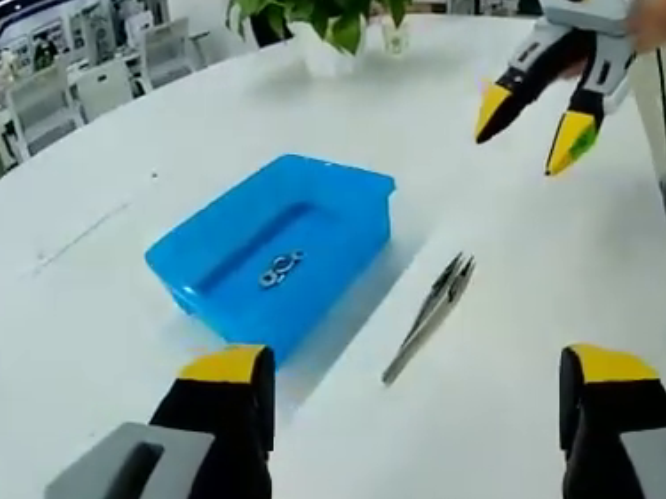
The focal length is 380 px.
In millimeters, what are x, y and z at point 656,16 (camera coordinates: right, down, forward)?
(258, -183, 174)

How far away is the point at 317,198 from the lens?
1.134ft

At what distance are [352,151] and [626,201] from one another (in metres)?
0.316

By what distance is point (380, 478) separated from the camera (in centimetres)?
16.6

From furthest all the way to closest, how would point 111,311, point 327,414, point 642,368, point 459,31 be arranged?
point 459,31 → point 111,311 → point 327,414 → point 642,368

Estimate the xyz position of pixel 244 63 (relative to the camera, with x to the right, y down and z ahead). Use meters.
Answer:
(-0.298, -0.552, 1.033)

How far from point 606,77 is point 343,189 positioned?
0.230m

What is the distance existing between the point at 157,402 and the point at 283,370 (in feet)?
0.307

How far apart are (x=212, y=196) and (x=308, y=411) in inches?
11.14

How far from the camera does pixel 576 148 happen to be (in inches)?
8.06

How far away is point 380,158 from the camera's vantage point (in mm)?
417

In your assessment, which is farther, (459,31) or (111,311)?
(459,31)

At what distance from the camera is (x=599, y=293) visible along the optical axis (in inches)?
8.47

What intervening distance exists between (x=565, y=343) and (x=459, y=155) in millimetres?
265

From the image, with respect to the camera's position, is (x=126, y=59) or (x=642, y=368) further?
(x=126, y=59)

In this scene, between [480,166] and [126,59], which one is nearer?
[480,166]

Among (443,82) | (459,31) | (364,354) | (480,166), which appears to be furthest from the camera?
(459,31)

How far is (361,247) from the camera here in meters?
0.276

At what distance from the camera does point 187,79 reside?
1.001 meters

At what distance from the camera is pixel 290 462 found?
0.181 meters

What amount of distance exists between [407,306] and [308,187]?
0.501 ft

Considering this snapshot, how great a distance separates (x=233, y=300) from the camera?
0.279 meters

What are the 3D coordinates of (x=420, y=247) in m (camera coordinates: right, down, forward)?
(0.069, -0.001, 0.294)
